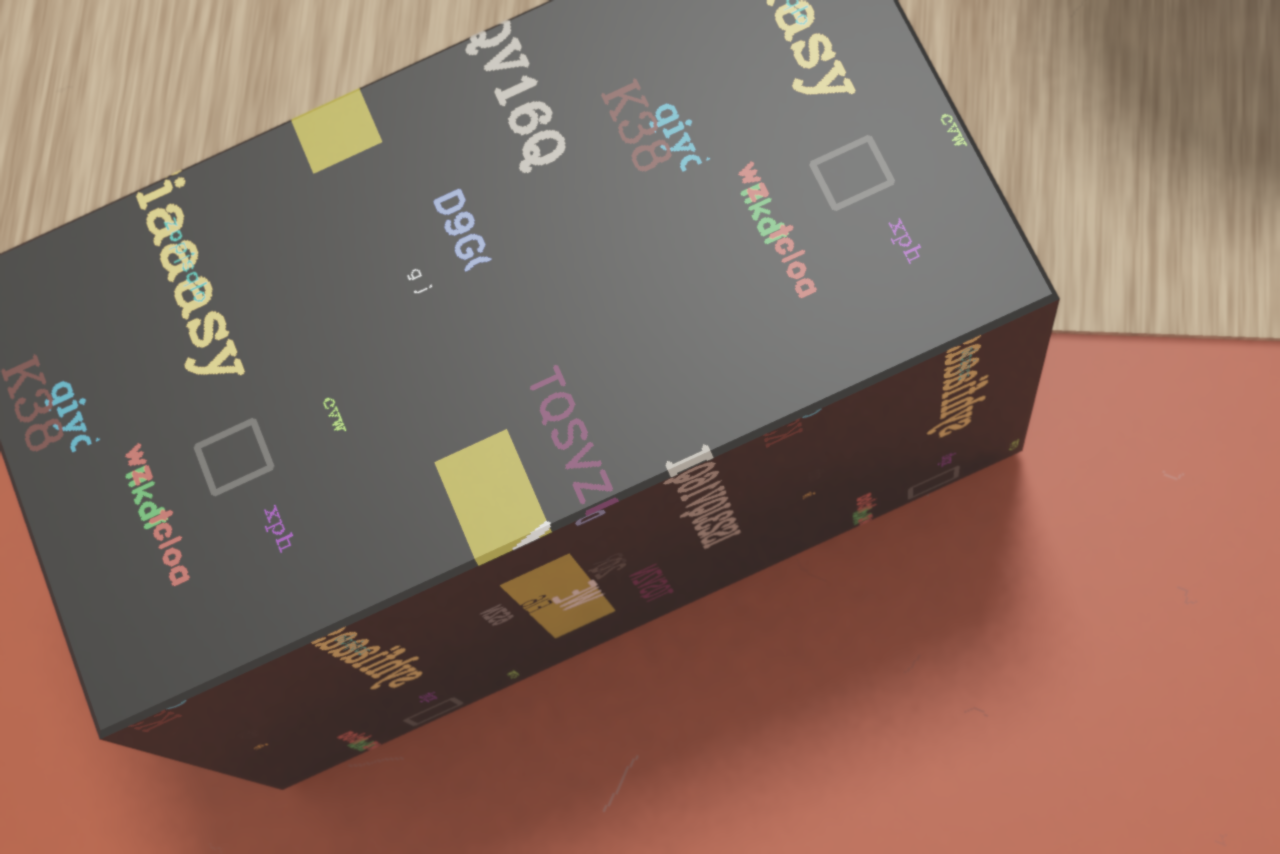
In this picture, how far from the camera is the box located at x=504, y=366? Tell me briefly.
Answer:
Around 24.1 centimetres.
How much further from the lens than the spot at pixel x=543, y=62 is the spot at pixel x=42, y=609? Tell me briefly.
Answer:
Approximately 7.1 centimetres.
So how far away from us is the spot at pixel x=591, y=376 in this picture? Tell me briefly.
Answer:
Maybe 23.9 centimetres.
